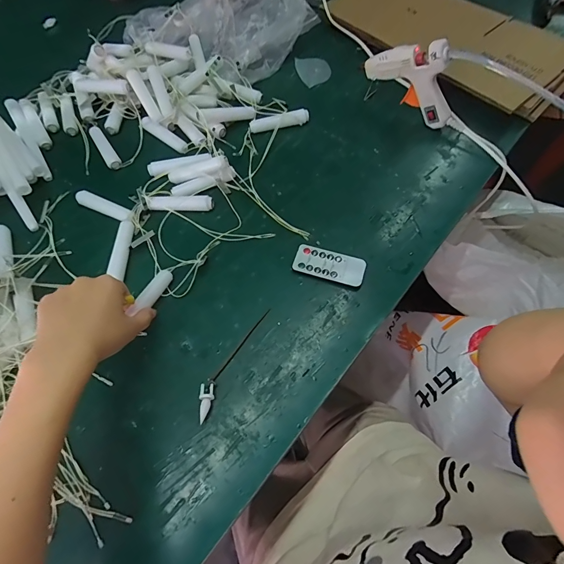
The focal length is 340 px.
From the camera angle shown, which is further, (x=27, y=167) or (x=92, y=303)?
(x=27, y=167)

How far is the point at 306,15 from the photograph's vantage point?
57.5cm

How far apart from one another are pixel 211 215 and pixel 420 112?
13.83 inches

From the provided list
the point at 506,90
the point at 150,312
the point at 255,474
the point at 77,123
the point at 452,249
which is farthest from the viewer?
the point at 452,249

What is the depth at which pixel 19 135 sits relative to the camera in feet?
1.704

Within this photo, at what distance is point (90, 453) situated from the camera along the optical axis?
0.339 meters

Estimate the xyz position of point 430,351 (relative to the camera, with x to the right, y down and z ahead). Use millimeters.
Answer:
(289, 135, 671)

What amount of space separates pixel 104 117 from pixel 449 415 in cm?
76.6

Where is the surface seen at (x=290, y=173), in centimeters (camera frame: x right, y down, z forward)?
(1.2, -15.5, 49.3)

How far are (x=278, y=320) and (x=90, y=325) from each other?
0.617 feet

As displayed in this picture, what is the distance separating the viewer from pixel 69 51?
0.701m

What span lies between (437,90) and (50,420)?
579mm

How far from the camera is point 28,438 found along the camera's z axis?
0.231 metres

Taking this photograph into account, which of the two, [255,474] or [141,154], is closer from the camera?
[255,474]

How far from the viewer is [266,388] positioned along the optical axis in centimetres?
35.9

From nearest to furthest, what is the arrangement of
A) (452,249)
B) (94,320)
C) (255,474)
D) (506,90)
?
(94,320) → (255,474) → (506,90) → (452,249)

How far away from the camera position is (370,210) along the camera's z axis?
18.17 inches

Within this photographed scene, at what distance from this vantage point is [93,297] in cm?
30.0

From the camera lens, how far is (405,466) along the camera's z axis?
45.6cm

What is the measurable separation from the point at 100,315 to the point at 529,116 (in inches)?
25.53

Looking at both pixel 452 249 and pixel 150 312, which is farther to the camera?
pixel 452 249

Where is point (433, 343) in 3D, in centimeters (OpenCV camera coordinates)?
(29.8, 12.0, 67.5)

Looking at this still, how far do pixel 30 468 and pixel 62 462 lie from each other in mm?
133
